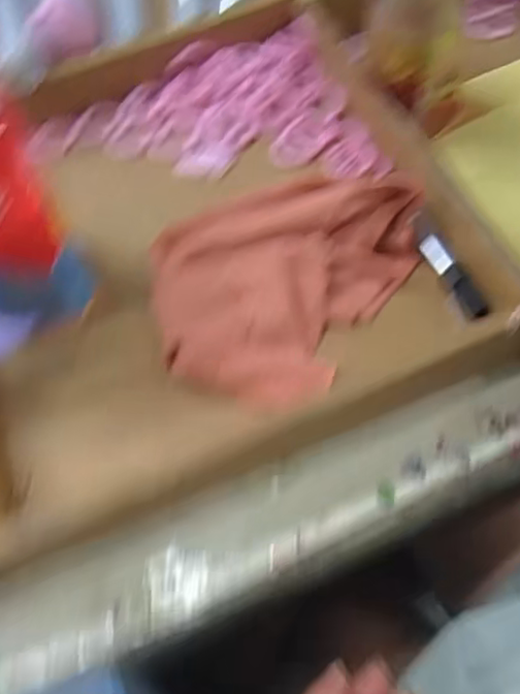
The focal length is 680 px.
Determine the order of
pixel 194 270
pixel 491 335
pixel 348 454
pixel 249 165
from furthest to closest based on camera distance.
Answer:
pixel 249 165 > pixel 194 270 > pixel 348 454 > pixel 491 335

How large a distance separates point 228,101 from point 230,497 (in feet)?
1.10

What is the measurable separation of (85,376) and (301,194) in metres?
0.20

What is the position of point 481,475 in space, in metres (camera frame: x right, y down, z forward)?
(0.136, 0.078, 0.419)

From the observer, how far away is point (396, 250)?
0.48m

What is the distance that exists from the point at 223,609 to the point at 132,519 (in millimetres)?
72

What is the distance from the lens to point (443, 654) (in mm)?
441

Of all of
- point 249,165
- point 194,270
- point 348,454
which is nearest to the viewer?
point 348,454

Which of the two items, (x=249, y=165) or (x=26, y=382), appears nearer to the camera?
(x=26, y=382)

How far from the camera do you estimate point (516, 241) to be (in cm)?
47.6

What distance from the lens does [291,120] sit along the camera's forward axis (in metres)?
0.56

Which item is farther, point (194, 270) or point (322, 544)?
point (194, 270)

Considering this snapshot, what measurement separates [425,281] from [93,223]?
0.26 meters

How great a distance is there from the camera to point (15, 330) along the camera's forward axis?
0.44 metres

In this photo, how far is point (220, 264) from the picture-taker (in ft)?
1.58

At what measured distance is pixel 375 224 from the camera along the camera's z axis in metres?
0.46

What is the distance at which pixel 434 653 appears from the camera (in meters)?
0.45

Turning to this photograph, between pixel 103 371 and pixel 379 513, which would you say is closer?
pixel 379 513

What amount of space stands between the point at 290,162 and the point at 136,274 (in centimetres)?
15.5

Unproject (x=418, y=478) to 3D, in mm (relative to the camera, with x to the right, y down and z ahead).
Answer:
(97, 80, 420)

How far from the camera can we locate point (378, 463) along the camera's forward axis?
429 mm

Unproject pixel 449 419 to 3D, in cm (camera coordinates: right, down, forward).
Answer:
(12.2, 4.7, 43.8)

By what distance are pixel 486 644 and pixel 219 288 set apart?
0.926 ft
